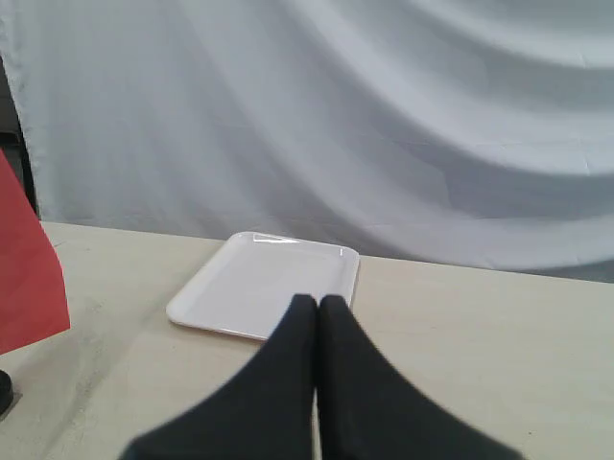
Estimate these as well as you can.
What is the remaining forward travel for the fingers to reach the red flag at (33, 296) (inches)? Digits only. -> 9.2
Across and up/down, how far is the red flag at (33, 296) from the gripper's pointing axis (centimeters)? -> left by 21.5 / down by 12.3
